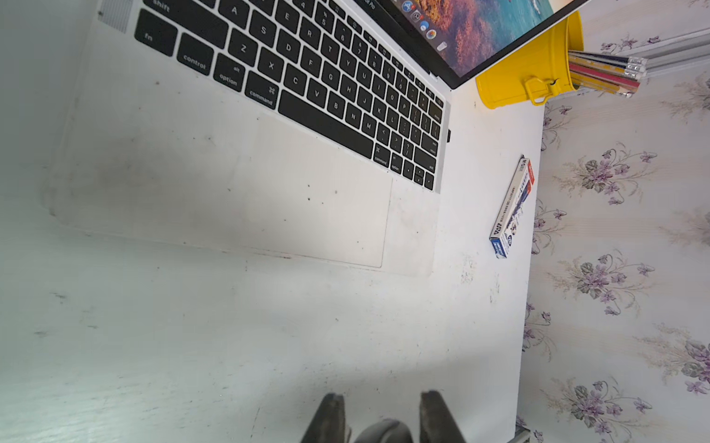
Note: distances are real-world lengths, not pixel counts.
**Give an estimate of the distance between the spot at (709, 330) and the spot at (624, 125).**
39.8 cm

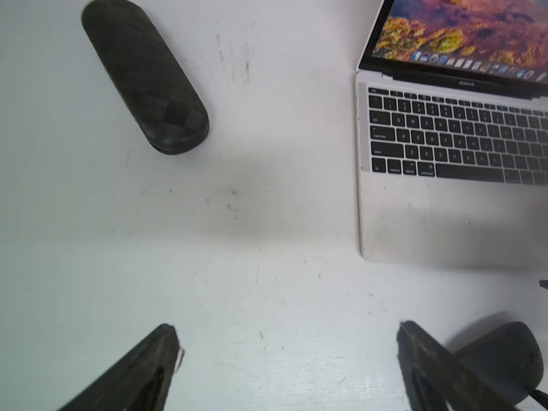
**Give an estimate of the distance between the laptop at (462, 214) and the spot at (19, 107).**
47.2 cm

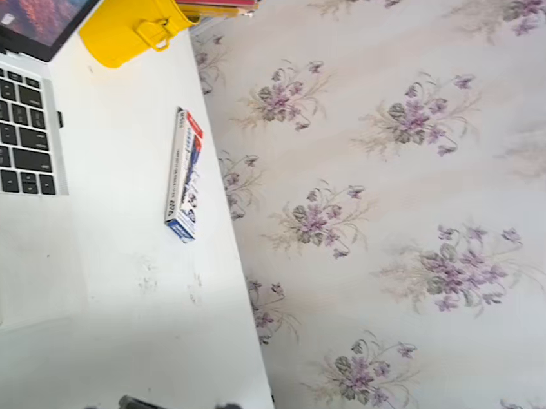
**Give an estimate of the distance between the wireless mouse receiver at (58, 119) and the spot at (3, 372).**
20.6 cm

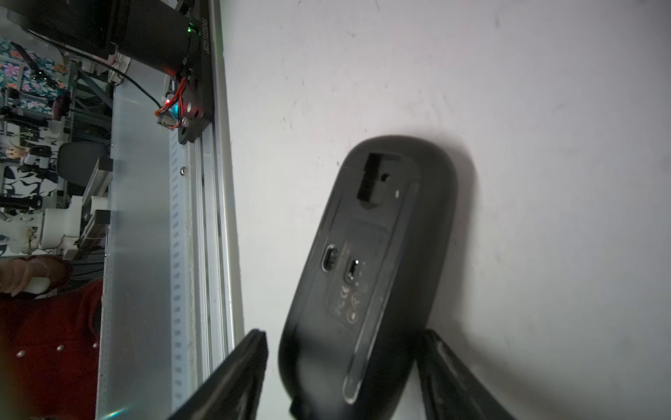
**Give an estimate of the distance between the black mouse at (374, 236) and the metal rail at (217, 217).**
17.3 cm

